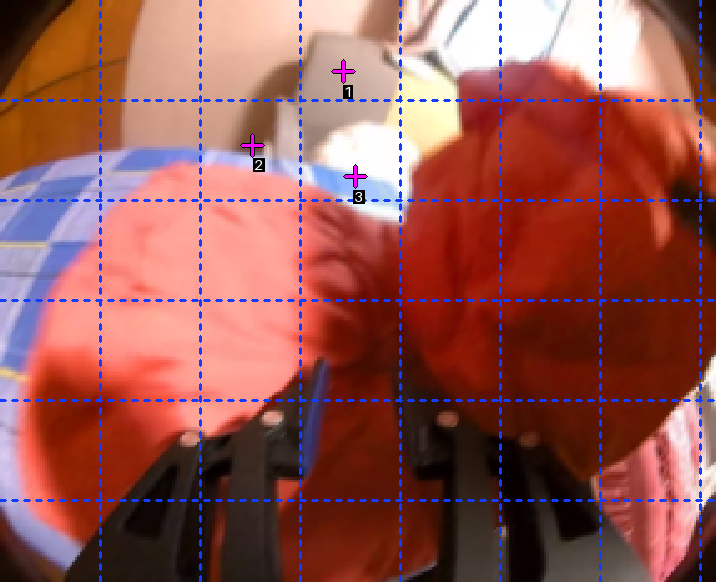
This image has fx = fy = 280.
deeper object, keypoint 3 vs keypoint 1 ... Keypoint 1
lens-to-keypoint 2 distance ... 119.3 centimetres
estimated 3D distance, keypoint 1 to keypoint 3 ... 71.0 centimetres
